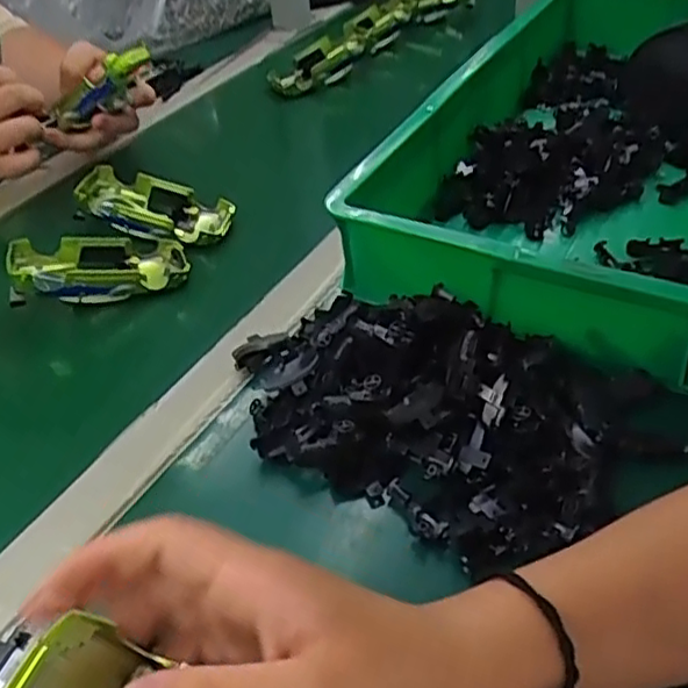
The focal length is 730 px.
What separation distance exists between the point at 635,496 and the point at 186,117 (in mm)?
862

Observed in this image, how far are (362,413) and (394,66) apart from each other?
25.22 inches

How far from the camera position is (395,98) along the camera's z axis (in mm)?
915

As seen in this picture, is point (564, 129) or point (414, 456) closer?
point (414, 456)

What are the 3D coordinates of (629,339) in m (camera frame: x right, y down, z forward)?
(0.167, -0.002, 0.429)

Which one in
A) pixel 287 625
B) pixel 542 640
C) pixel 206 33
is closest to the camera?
pixel 287 625

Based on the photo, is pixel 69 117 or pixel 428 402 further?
pixel 69 117

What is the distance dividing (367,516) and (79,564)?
0.198m

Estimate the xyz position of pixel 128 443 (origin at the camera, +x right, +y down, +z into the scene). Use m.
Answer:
(-0.126, 0.058, 0.428)

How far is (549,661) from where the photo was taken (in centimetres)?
25.1

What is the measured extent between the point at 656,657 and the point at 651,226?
0.370m

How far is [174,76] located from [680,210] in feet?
1.975

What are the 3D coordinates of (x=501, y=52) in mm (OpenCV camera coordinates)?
(134, -247, 622)

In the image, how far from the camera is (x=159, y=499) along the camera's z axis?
41.0 cm

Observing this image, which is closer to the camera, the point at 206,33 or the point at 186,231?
the point at 186,231

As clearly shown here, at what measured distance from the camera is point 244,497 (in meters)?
0.414

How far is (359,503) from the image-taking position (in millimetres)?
407

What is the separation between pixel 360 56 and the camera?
867 millimetres

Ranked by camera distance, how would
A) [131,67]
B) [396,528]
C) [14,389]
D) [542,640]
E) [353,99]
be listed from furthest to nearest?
[353,99], [14,389], [131,67], [396,528], [542,640]

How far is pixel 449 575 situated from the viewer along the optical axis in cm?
37.3

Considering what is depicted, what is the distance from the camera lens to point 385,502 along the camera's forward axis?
0.406m

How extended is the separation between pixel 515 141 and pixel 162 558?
499 mm

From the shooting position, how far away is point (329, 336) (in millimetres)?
465
